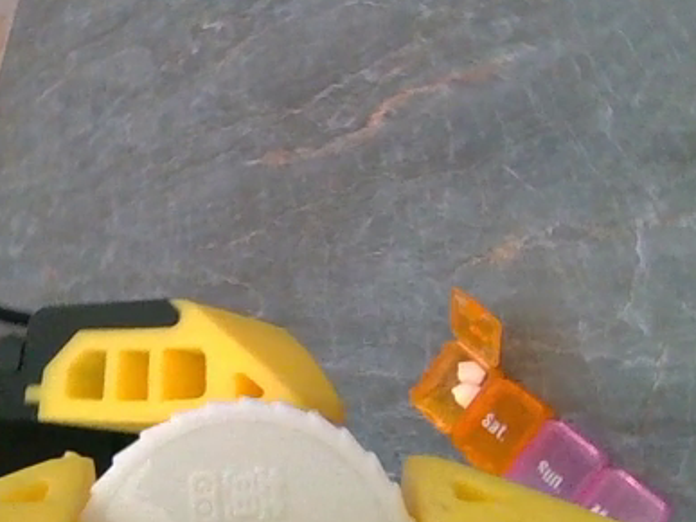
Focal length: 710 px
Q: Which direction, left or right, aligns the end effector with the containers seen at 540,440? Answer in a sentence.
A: For alignment with the containers seen at 540,440, the direction of travel is right.
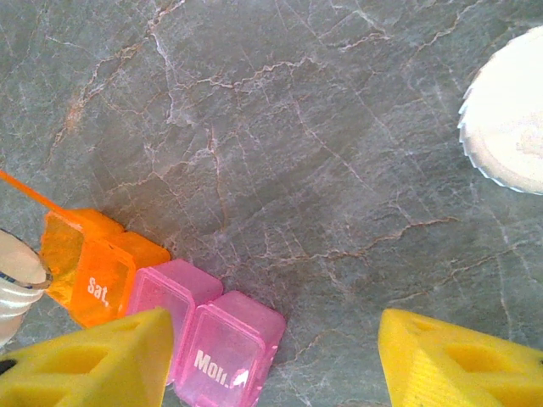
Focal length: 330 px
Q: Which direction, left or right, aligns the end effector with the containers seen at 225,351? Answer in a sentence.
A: For alignment with the containers seen at 225,351, the direction of travel is left.
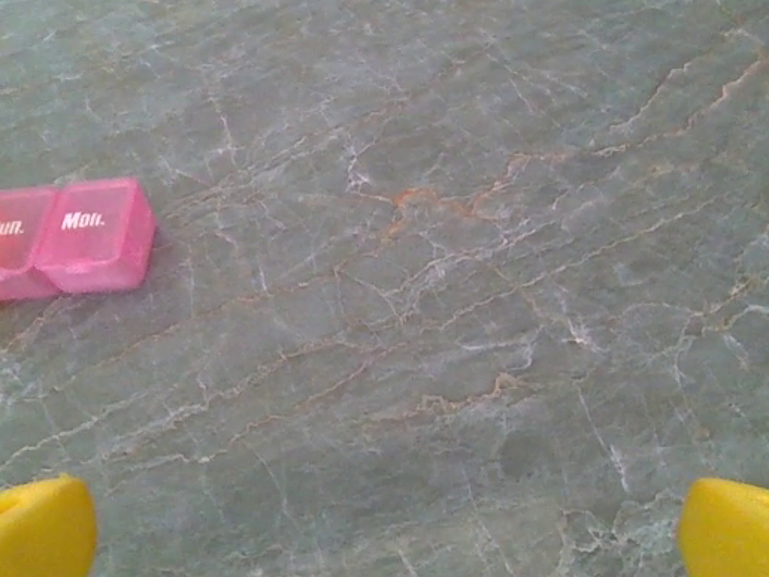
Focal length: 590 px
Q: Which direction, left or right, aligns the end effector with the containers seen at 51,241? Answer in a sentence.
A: For alignment with the containers seen at 51,241, the direction of travel is left.
